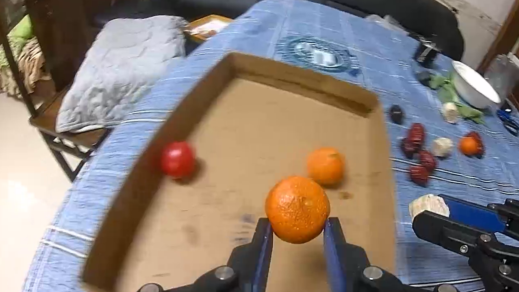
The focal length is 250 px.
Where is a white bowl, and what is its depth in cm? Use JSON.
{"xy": [473, 88], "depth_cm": 42.9}
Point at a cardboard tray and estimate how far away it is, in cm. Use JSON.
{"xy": [254, 117], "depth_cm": 27.0}
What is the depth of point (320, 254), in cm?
19.0
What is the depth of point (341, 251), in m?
0.094
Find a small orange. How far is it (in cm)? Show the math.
Location: (324, 161)
Opposite edges: (325, 147), (325, 185)
Size in pixels = 185 - 147 = 38 px
Real size ≈ 3.4 cm
Depth = focal length × real size / size in pixels = 250 × 3.4 / 38 = 22.4 cm
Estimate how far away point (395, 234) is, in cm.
17.8
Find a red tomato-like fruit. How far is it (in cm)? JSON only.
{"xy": [177, 156], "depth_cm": 18.6}
